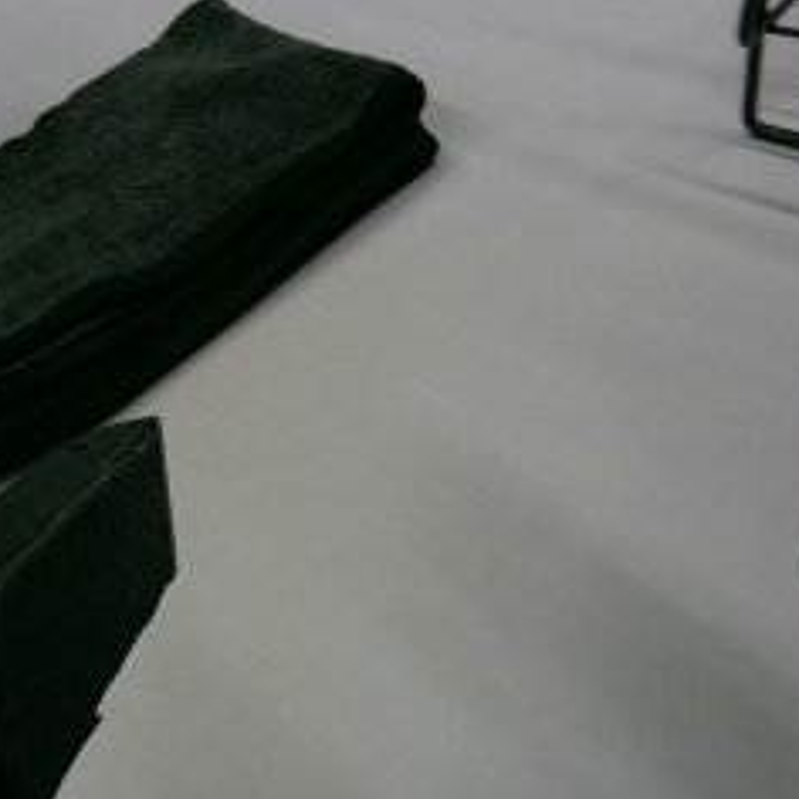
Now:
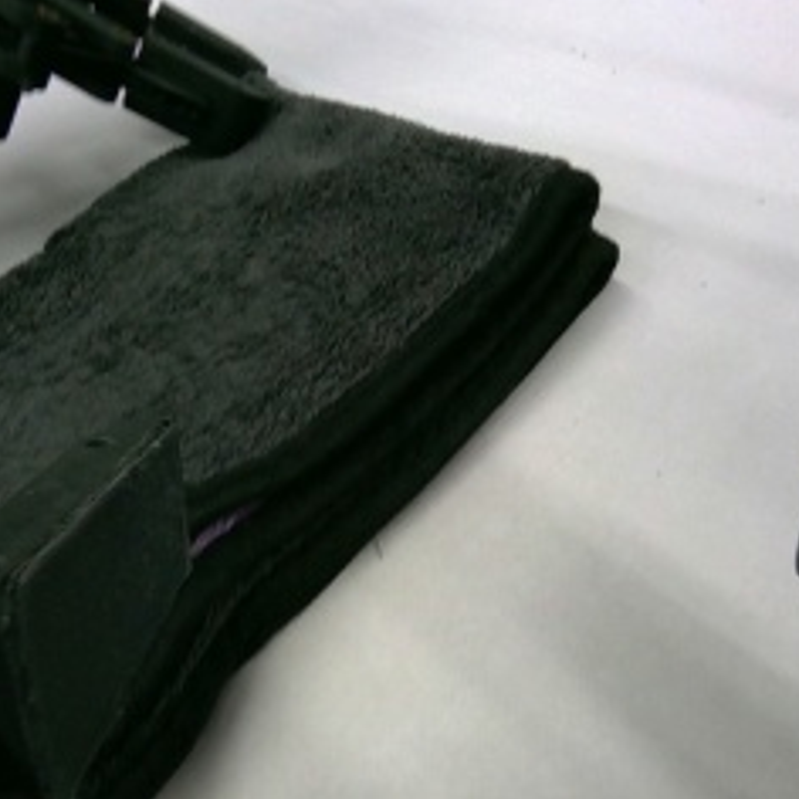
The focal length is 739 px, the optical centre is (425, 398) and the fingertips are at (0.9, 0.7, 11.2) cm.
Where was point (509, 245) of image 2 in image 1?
[347, 127]
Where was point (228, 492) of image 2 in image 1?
[116, 286]
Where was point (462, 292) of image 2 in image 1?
[306, 157]
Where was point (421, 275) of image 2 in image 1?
[282, 145]
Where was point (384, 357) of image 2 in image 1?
[239, 198]
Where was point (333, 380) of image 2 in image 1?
[201, 214]
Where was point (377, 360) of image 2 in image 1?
[234, 201]
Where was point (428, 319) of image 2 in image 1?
[277, 174]
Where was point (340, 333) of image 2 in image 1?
[215, 182]
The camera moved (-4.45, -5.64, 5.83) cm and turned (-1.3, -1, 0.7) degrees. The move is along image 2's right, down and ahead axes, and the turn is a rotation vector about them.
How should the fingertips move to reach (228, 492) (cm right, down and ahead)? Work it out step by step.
Match in image 1: (116, 286)
Lens distortion: small
Without the rotation = (116, 286) rotated by (1.3, 1, -0.7) degrees = (129, 273)
Shift in y = 273 - 492 = -219 px
Pixels from centre = 273 - 398 = -125 px
Depth = (focal length * move down - pixels from centre * move ahead) / shift = (739 * (-5.64) - (-125) * 5.83) / (-219) = (-4167.96 - (-728.75)) / (-219) = -3439.21 / (-219) = 15.7 cm
Right of the camera = (x - centre x) * depth / focal length = (228 - 425) * 15.7 / 739 = -4.2 cm
Down from the camera = (y - centre y) * depth / focal length = (492 - 398) * 15.7 / 739 = 2.0 cm
Offset = (right, down, depth) - fingertips = (-4.2, 2.0, 15.7) - (0.9, 0.7, 11.2) = (-5.1, 1.3, 4.5) cm
Is that point where the fingertips would close? no
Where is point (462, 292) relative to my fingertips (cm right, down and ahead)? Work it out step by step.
Match in image 1: (306, 157)
Lens distortion: small
Without the rotation = (306, 157) rotated by (1.3, 1, -0.7) degrees = (315, 140)
Shift in y = 140 - 292 = -152 px
Pixels from centre = 140 - 398 = -258 px
Depth = (focal length * move down - pixels from centre * move ahead) / shift = (739 * (-5.64) - (-258) * 5.83) / (-152) = (-4167.96 - (-1504.14)) / (-152) = -2663.82 / (-152) = 17.5 cm
Right of the camera = (x - centre x) * depth / focal length = (462 - 425) * 17.5 / 739 = 0.9 cm
Down from the camera = (y - centre y) * depth / focal length = (292 - 398) * 17.5 / 739 = -2.5 cm
Offset = (right, down, depth) - fingertips = (0.9, -2.5, 17.5) - (0.9, 0.7, 11.2) = (0.0, -3.2, 6.3) cm
Is that point where the fingertips would close? no
